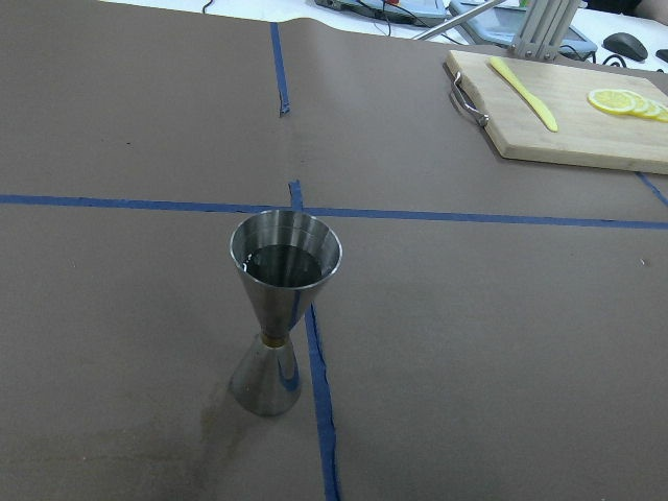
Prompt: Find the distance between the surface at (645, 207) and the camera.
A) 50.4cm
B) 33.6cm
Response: A

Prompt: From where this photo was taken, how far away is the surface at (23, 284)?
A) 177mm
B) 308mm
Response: B

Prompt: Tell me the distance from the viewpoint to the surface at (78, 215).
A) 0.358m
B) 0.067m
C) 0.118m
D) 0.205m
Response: A

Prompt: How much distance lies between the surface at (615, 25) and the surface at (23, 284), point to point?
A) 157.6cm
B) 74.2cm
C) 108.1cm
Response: A

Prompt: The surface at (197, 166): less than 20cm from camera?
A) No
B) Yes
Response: A

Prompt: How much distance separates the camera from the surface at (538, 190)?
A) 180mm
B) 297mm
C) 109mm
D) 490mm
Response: D

